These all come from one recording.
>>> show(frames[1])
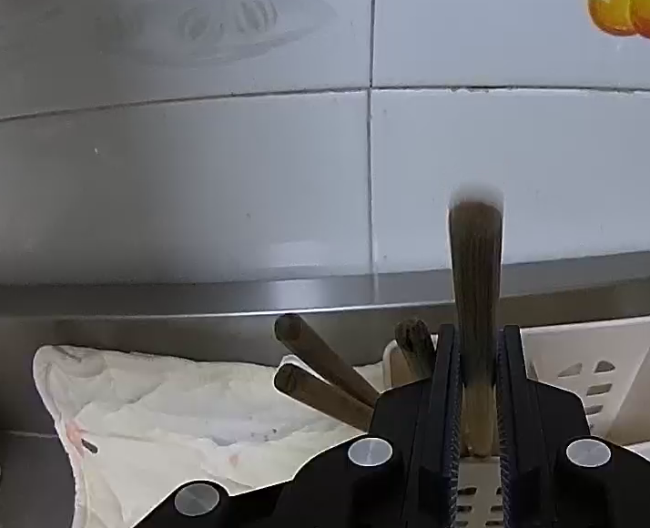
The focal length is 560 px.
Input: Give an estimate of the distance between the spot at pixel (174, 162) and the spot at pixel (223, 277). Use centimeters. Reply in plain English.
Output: The real-world distance between the spot at pixel (174, 162) and the spot at pixel (223, 277) is approximately 7.6cm.
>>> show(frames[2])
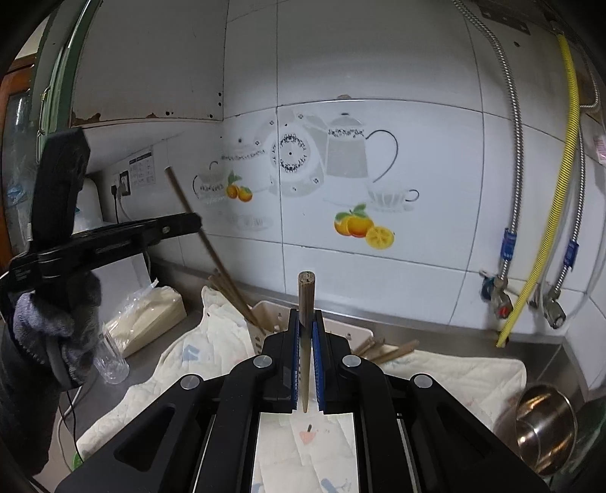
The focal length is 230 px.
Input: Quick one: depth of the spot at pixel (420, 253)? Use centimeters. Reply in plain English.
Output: The spot at pixel (420, 253) sits 33.4cm from the camera.
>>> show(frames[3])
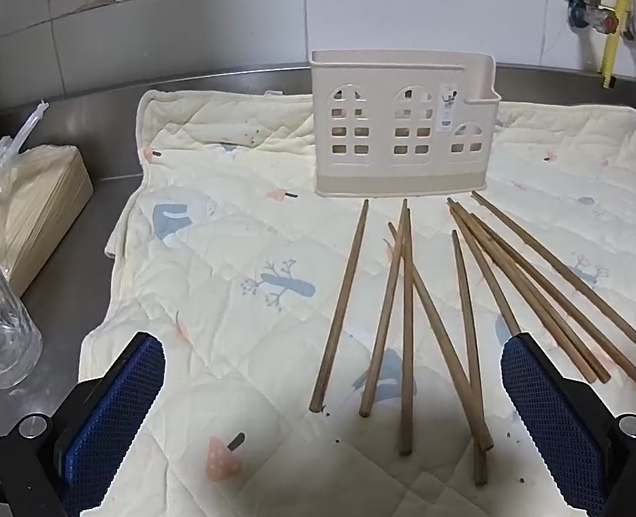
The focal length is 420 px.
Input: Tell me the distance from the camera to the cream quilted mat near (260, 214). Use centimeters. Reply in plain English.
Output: The depth of the cream quilted mat near (260, 214) is 41.4cm.
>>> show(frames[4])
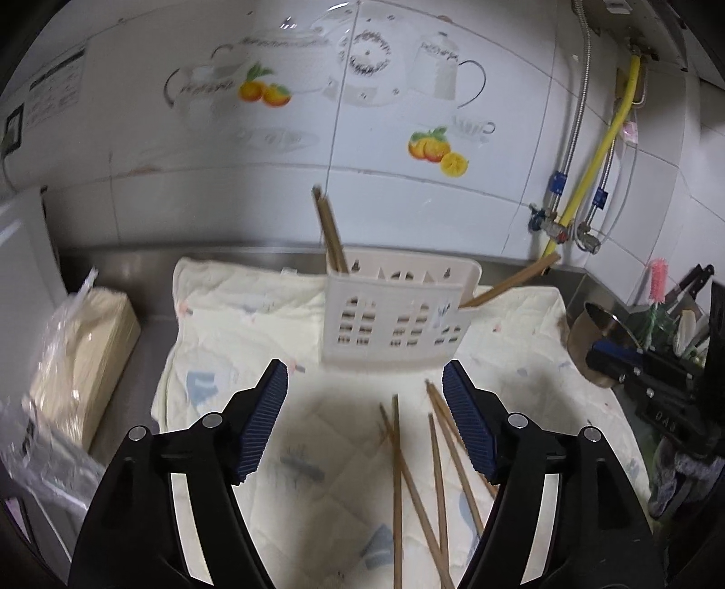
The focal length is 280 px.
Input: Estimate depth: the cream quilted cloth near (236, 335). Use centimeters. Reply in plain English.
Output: The distance between the lens and the cream quilted cloth near (236, 335) is 34.5cm.
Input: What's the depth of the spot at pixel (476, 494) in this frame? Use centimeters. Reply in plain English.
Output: As far as I can tell, the spot at pixel (476, 494) is 22.3cm from the camera.
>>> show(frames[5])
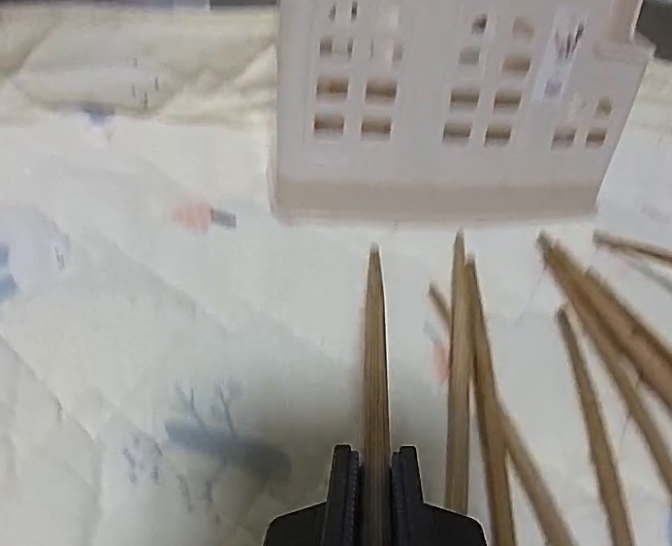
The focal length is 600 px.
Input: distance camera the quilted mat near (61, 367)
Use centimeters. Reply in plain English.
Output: The quilted mat near (61, 367) sits 22.2cm from the camera.
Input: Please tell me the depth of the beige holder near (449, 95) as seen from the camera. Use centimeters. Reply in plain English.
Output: Looking through the camera, the beige holder near (449, 95) is about 26.5cm away.
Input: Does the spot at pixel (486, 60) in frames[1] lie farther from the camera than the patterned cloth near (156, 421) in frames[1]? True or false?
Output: false
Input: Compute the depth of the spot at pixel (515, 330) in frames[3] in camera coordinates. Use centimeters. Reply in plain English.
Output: The distance between the camera and the spot at pixel (515, 330) in frames[3] comes out to 27.9cm.
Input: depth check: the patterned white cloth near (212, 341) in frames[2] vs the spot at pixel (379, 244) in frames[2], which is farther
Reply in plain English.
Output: Of the patterned white cloth near (212, 341) in frames[2] and the spot at pixel (379, 244) in frames[2], the one with the larger depth is the patterned white cloth near (212, 341) in frames[2].
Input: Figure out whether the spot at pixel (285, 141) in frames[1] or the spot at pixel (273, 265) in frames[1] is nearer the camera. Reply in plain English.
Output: Between the spot at pixel (273, 265) in frames[1] and the spot at pixel (285, 141) in frames[1], the one that comes first in depth is the spot at pixel (285, 141) in frames[1].
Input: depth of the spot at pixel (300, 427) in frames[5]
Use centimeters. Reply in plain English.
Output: Seen from the camera, the spot at pixel (300, 427) in frames[5] lies at a depth of 21.2cm.
